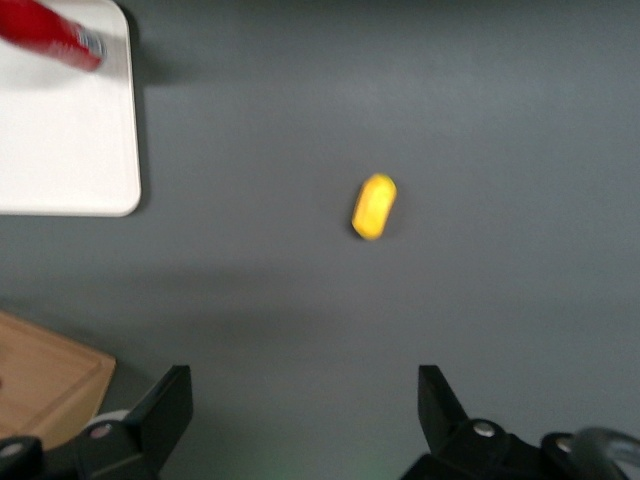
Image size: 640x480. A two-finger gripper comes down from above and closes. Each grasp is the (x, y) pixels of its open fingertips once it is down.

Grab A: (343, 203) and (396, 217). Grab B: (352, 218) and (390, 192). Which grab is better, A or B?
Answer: A

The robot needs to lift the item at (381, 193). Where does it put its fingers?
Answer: [[350, 197], [392, 212]]

